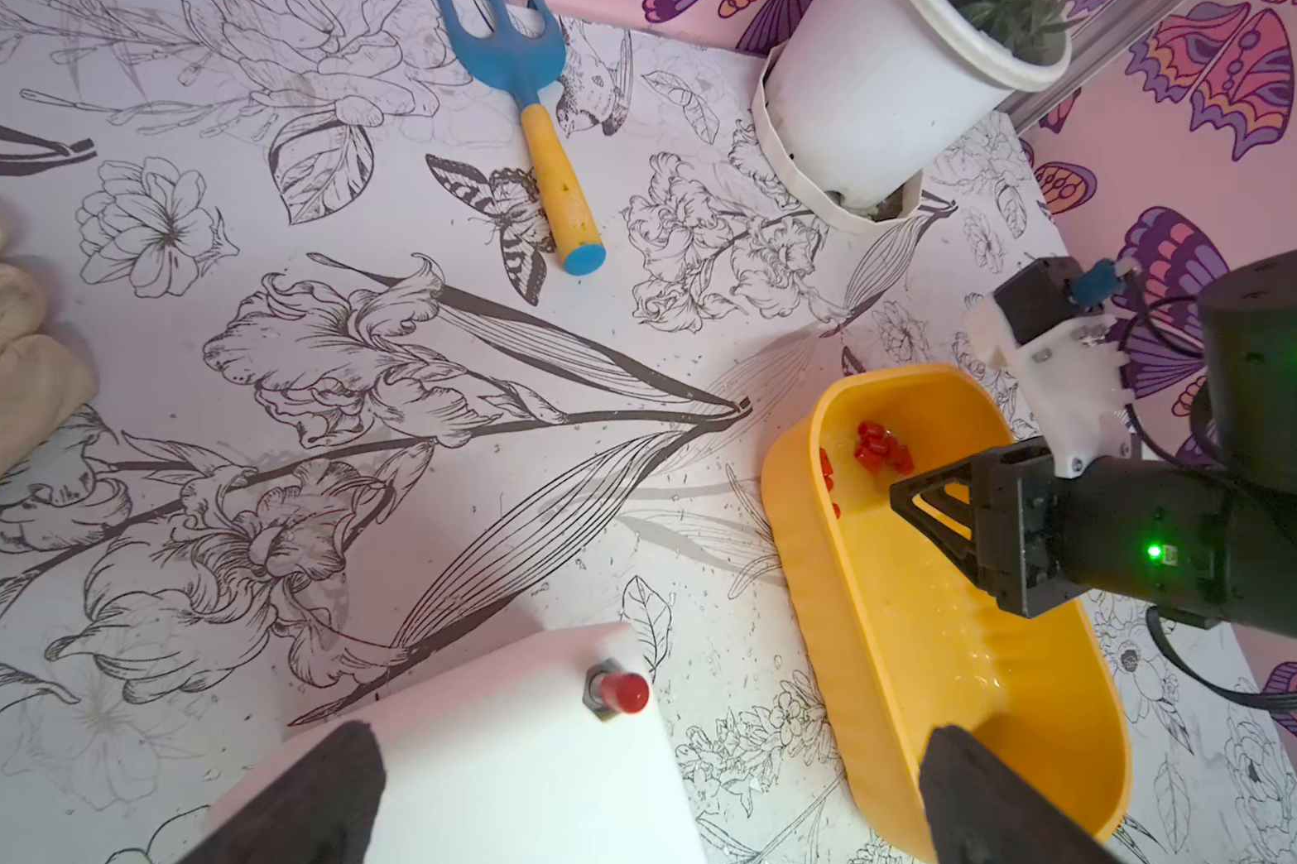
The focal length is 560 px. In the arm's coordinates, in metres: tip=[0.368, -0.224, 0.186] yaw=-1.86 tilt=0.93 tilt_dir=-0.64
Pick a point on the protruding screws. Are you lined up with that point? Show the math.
Protruding screws: pixel (598, 693)
Spot straight below the gripper: (554, 729)
Gap right in the image ≈ 0.012 m
Gap up in the image ≈ 0.009 m
Image right, in the arm's axes = (cos(yaw), sin(yaw)) = (cos(-1.86), sin(-1.86)) = (-0.285, -0.958)
Image up, in the arm's axes = (-sin(yaw), cos(yaw)) = (0.958, -0.285)
Move = gap right · image right + gap up · image up = 0.012 · (-0.285, -0.958) + 0.009 · (0.958, -0.285) = (0.005, -0.014) m
New position = tip + move = (0.368, -0.224) + (0.005, -0.014) = (0.373, -0.238) m
Length of the move = √(0.005² + (-0.014)²) = 0.015 m
Lined up (within 0.02 m)? 0.015 < 0.02, so yes
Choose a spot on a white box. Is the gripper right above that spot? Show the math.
White box: pixel (488, 839)
Spot straight below the gripper: (554, 729)
Gap right in the image ≈ -0.014 m
Gap up in the image ≈ -0.022 m
Image right, in the arm's axes = (cos(yaw), sin(yaw)) = (cos(-1.86), sin(-1.86)) = (-0.285, -0.958)
Image up, in the arm's axes = (-sin(yaw), cos(yaw)) = (0.958, -0.285)
Move = gap right · image right + gap up · image up = -0.014 · (-0.285, -0.958) + (-0.022) · (0.958, -0.285) = (-0.017, 0.020) m
New position = tip + move = (0.368, -0.224) + (-0.017, 0.020) = (0.351, -0.204) m
Length of the move = √((-0.017)² + 0.020²) = 0.026 m
Lined up (within 0.02 m)? 0.026 ≥ 0.02, so no
